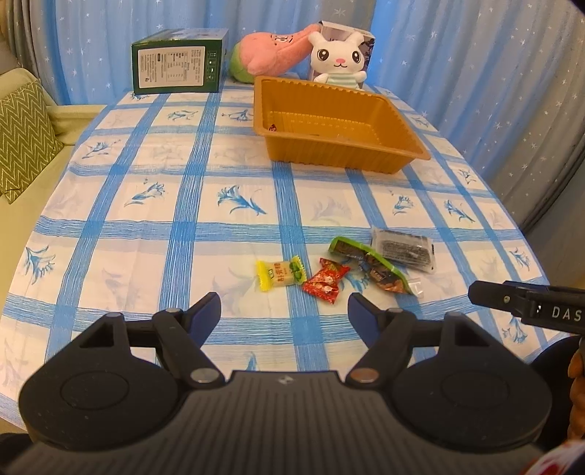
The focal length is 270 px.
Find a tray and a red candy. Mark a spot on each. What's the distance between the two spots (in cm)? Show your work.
Tray: pixel (309, 122), depth ≈ 48.6 cm
Red candy: pixel (321, 286), depth ≈ 25.5 cm
Difference across the image ≈ 25.7 cm
Depth difference = 48.6 − 25.5 = 23.1 cm
Straight-line distance = √(difference across the image² + depth difference²) = √(25.7² + 23.1²) = 34.6 cm
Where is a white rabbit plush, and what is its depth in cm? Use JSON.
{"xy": [338, 60], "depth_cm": 50.3}
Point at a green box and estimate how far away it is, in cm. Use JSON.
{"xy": [185, 60], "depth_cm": 46.8}
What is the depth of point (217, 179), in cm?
34.8
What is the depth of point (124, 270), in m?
0.238
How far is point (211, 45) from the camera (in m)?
0.456
